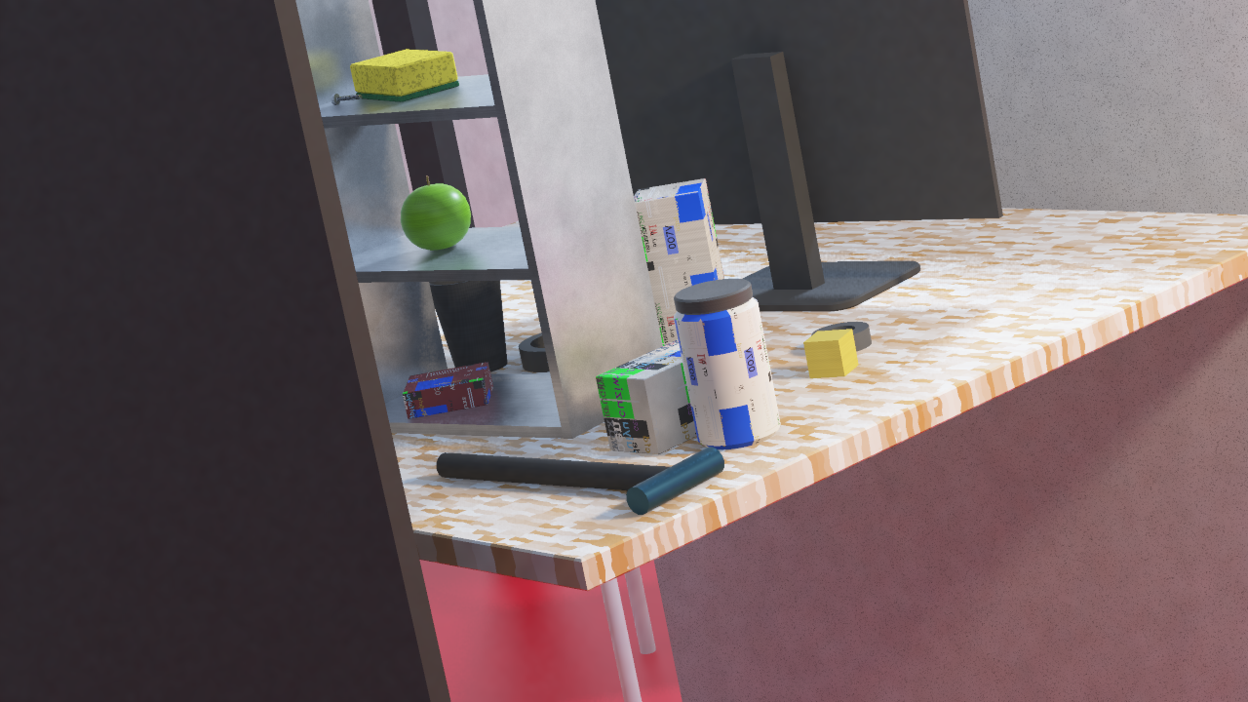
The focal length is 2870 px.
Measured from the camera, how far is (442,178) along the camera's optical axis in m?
5.594

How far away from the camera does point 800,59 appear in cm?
319.9

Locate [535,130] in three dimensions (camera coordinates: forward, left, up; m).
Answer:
(2.834, 0.087, 0.218)

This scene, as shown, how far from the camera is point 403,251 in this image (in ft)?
10.022

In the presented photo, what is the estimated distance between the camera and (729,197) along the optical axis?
10.907ft

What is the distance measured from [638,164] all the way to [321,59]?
0.498 meters

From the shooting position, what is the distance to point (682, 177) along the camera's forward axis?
3360 millimetres

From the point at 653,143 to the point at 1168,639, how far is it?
0.886 metres

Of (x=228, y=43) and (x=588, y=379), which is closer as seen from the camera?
(x=228, y=43)

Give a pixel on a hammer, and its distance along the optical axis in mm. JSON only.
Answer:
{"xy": [589, 474], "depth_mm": 2680}

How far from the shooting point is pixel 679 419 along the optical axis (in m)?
2.782

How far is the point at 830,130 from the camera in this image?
10.511 ft

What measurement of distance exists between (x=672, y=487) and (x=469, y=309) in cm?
64.5

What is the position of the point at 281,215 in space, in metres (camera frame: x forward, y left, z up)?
(2.327, 0.278, 0.109)

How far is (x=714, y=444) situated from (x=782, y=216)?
0.576 m

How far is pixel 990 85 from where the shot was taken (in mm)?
3472

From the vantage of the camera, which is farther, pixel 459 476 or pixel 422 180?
pixel 422 180

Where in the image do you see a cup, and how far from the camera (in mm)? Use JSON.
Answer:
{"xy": [472, 321], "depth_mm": 3190}

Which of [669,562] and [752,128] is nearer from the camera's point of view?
[752,128]
